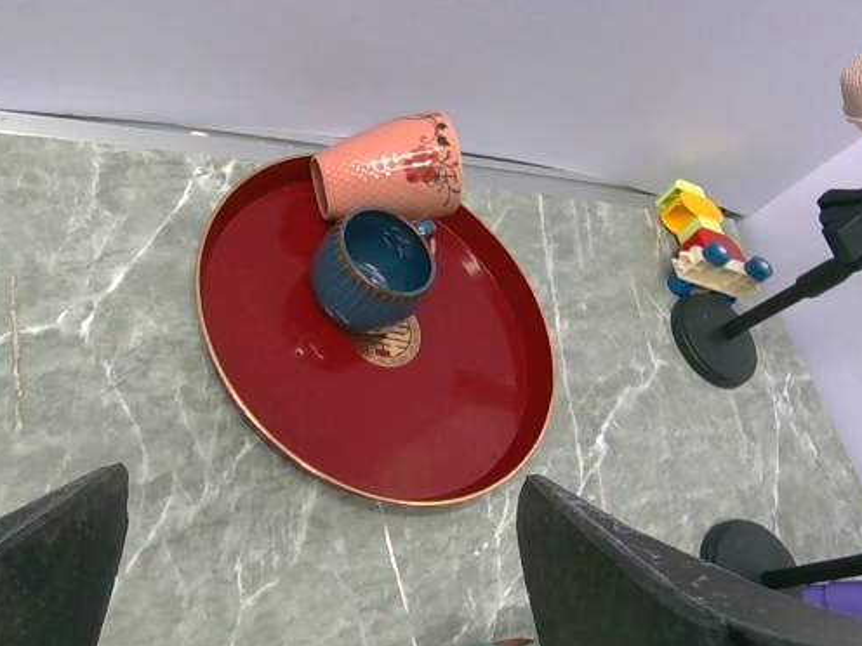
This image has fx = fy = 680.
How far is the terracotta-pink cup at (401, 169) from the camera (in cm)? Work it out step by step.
Actual size ≈ 11.3 cm
Edges: (313, 182), (461, 161)
Size in pixels = √((461 − 313)² + (182 − 161)²) = 149 px
Depth = focal length × actual size ÷ size in pixels = 680 × 11.3 ÷ 149 = 51.6 cm
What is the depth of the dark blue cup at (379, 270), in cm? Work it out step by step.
Actual size ≈ 8.9 cm
Edges: (313, 270), (435, 270)
Size in pixels = 435 − 313 = 122 px
Depth = focal length × actual size ÷ size in pixels = 680 × 8.9 ÷ 122 = 49.6 cm
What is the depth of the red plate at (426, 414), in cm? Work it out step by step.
Actual size ≈ 29.6 cm
Edges: (197, 281), (551, 396)
Size in pixels = √((551 − 197)² + (396 − 281)²) = 372 px
Depth = focal length × actual size ÷ size in pixels = 680 × 29.6 ÷ 372 = 54.1 cm
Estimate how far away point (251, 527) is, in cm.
43.4
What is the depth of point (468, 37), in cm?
54.4
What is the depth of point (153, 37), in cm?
47.5
